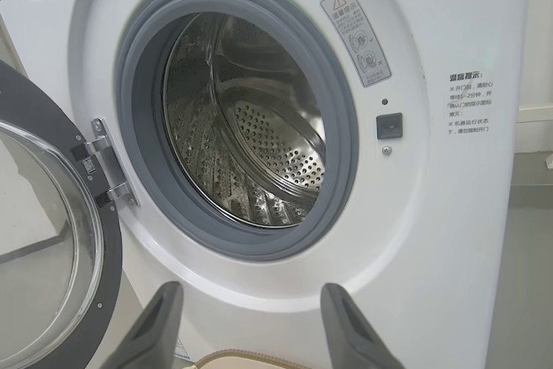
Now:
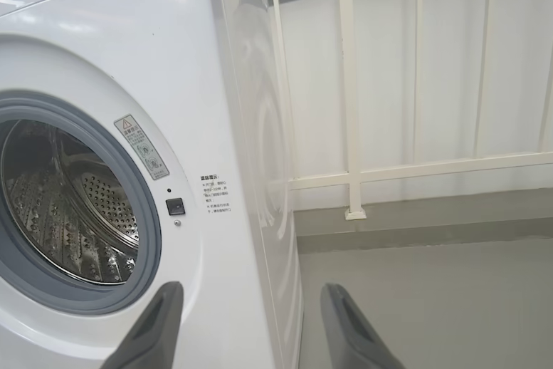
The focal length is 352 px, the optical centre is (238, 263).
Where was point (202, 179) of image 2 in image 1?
[452, 80]
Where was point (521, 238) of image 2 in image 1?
out of view
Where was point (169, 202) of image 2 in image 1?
[381, 120]
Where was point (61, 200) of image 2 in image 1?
[212, 132]
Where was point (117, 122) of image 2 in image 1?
[325, 1]
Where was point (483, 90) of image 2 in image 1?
out of view
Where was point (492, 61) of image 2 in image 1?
out of view
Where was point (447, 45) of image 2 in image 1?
out of view
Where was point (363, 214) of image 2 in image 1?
out of view
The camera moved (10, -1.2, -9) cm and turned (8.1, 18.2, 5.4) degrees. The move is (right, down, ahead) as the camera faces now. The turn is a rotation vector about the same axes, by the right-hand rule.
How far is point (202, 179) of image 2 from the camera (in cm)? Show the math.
In image 1: (452, 80)
Lens distortion: small
Corrected for the turn = (452, 80) rotated by (-8.1, -18.2, -5.4) degrees = (300, 145)
Shift in x = 300 - 202 = 98 px
Pixels from centre = 300 - 238 = 62 px
Depth = (focal length * move right - pixels from centre * move ahead) / shift = (352 * 10 - 62 * (-9)) / 98 = (3520 - (-558)) / 98 = 4078 / 98 = 41.6 cm
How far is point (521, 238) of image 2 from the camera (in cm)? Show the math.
In image 1: out of view, so can't triangulate
Depth by eye ≈ 109.1 cm
